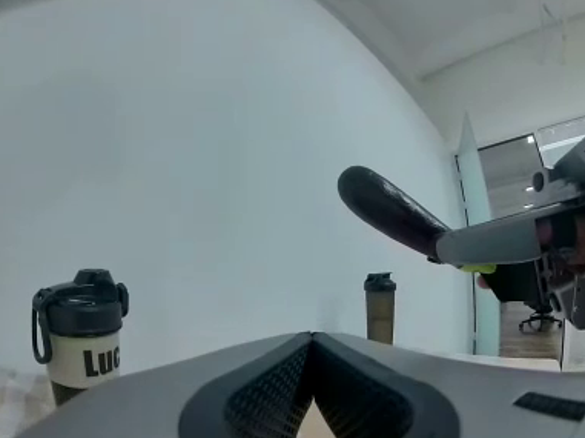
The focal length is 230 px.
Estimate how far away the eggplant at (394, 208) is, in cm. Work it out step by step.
Physical size ≈ 3.8 cm
Edges: (380, 231), (405, 193)
Size in the image = √((405 - 380)² + (231 - 193)²) = 45 px
Depth = focal length · physical size / size in the image = 230 · 3.8 / 45 = 19.4 cm
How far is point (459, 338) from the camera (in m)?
1.610
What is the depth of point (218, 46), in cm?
57.1
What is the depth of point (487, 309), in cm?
173.7
